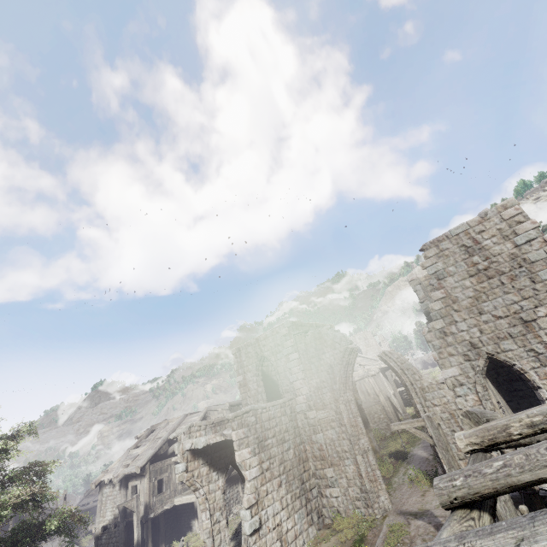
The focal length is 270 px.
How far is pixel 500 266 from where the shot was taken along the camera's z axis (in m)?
11.9

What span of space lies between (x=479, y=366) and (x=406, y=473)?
8789 mm

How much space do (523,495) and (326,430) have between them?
9628mm

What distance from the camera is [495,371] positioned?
1555 centimetres

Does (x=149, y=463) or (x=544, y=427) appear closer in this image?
(x=544, y=427)

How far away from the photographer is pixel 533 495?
6.91 metres

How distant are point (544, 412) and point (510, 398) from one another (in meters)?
13.0

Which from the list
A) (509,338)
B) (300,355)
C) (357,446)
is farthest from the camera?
(300,355)

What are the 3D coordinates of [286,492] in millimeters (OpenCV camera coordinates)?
(649, 10740, 13398)

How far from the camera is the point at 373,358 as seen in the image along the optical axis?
39219 mm

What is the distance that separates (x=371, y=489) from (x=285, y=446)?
451cm

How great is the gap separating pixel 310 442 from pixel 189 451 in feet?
21.8

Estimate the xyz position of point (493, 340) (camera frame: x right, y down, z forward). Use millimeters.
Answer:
(9323, 2842, 11586)

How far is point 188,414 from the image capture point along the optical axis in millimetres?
25875

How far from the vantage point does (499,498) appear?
559cm

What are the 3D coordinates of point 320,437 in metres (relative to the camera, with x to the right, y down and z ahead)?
(2.63, 9.08, 15.17)

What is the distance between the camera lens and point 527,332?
1096cm

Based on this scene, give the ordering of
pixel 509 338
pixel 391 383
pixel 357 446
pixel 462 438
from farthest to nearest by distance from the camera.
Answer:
pixel 391 383
pixel 357 446
pixel 509 338
pixel 462 438

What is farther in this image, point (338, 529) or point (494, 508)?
point (338, 529)

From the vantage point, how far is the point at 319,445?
49.9ft

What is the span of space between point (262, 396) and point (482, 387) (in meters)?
12.4

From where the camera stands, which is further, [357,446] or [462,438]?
[357,446]

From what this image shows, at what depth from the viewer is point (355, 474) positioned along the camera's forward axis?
1409 centimetres
